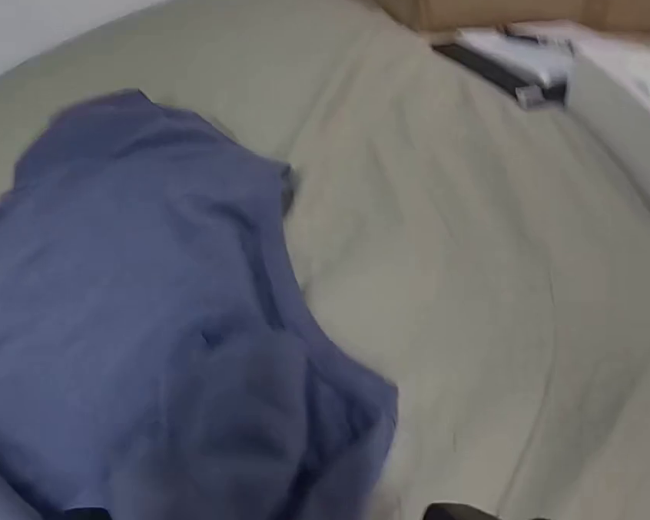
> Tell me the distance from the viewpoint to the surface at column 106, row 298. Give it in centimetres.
26.0 centimeters
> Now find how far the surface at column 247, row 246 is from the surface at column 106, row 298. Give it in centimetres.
9.9 centimeters
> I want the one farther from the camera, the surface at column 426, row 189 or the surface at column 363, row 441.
The surface at column 426, row 189
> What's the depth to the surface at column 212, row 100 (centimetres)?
42.5 centimeters
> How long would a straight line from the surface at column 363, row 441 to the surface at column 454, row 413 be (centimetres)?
4.8 centimeters
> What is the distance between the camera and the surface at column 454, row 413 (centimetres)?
19.6 centimeters
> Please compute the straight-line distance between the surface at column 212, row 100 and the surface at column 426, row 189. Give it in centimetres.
25.0 centimeters
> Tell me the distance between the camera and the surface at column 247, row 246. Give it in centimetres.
27.7 centimeters
